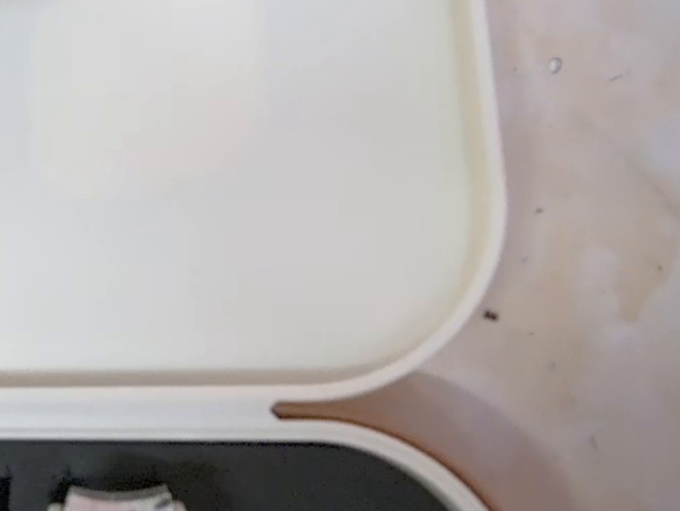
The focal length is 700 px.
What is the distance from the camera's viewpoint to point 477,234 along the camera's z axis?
130 mm

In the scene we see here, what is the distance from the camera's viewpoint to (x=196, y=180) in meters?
0.125

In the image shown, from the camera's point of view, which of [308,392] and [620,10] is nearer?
[308,392]

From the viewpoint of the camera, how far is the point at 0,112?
0.122 meters

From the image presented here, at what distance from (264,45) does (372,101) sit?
21 millimetres

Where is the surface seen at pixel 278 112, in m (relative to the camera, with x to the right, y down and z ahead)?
(-0.012, -0.023, 0.130)

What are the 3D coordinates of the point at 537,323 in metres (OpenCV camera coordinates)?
(0.029, 0.011, 0.127)

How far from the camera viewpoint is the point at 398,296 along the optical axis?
0.125m

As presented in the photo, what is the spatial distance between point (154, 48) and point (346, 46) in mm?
34

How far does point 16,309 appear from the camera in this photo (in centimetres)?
11.3

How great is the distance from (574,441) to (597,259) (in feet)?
0.090

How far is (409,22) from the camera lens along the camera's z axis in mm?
138

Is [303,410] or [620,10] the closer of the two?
[303,410]

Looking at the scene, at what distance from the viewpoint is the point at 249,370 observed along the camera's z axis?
0.118 meters

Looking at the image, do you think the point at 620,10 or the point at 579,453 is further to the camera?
the point at 620,10

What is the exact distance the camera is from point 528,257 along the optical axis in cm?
13.0

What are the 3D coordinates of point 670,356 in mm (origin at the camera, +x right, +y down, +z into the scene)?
(47, 16, 129)

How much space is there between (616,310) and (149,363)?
74 millimetres

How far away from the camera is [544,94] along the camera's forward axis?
13.8 centimetres

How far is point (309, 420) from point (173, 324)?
0.027m

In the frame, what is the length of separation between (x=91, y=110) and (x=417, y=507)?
0.084 m
